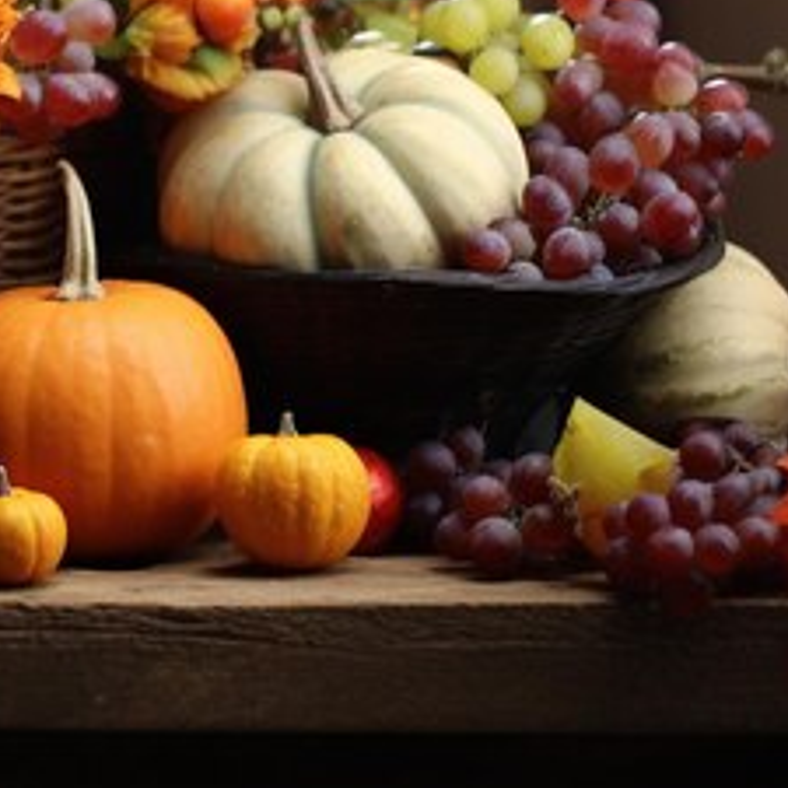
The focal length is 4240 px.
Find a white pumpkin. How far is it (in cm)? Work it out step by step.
Position in the image: (341, 166)
Endpoints: (159, 187), (520, 145)
Size in pixels = √((520 − 159)² + (187 − 145)²) = 363 px
Real size ≈ 15.8 cm
Depth = focal length × real size ÷ size in pixels = 4240 × 15.8 ÷ 363 = 184.6 cm
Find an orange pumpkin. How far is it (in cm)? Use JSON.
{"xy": [92, 401], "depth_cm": 177.9}
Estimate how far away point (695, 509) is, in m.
1.689
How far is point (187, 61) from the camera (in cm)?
188.9
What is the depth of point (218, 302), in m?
1.864
